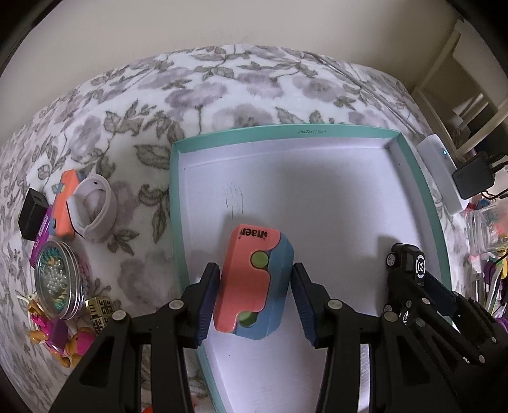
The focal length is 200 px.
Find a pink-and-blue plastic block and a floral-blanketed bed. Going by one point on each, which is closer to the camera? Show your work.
Pink-and-blue plastic block: at (254, 280), depth ≈ 10.7 cm
Floral-blanketed bed: at (222, 79), depth ≈ 19.5 cm
Depths: 10.7 < 19.5
Closer to the camera: pink-and-blue plastic block
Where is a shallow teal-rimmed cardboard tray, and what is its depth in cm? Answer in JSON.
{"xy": [285, 132], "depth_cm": 14.6}
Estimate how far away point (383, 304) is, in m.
0.130
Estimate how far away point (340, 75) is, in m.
0.222
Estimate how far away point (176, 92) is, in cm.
18.5
